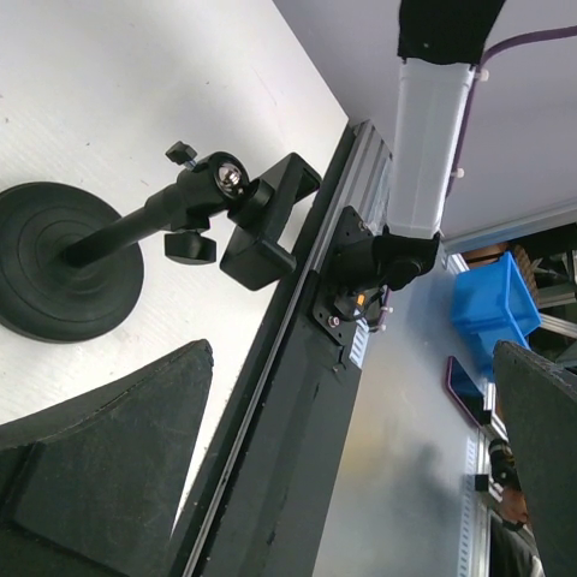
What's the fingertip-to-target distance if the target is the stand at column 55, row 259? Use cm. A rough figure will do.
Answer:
About 25cm.
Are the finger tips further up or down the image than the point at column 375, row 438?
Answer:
Up.
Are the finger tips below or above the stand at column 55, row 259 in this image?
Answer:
Below.
